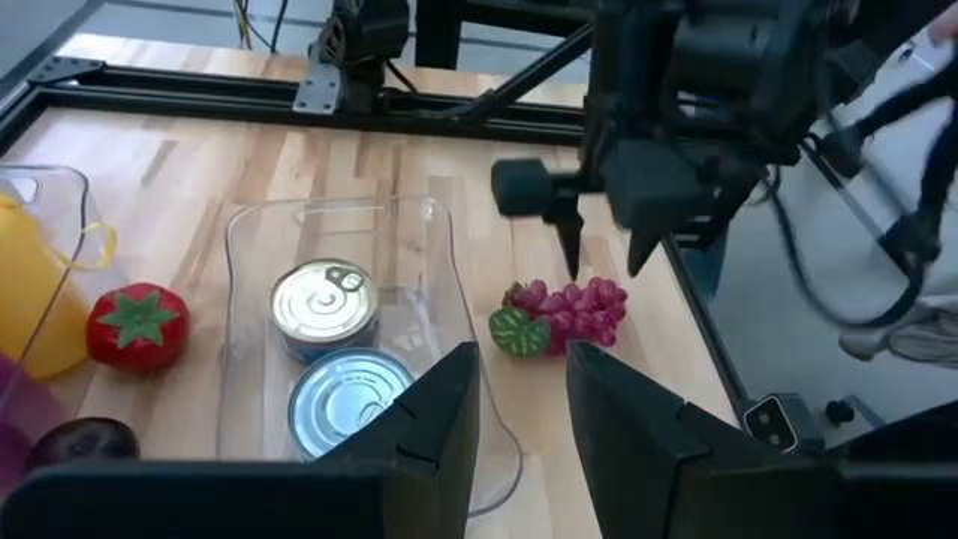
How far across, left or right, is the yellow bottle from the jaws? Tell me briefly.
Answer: 11.9 inches to the left or so.
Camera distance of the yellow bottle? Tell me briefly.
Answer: It's 12.3 inches away.
